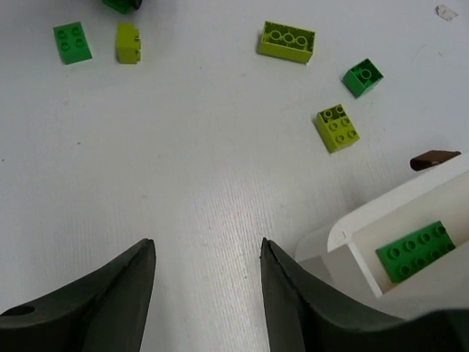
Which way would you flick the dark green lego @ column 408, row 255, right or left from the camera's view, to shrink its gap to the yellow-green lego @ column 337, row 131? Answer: Left
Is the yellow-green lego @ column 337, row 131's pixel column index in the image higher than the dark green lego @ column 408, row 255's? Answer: No
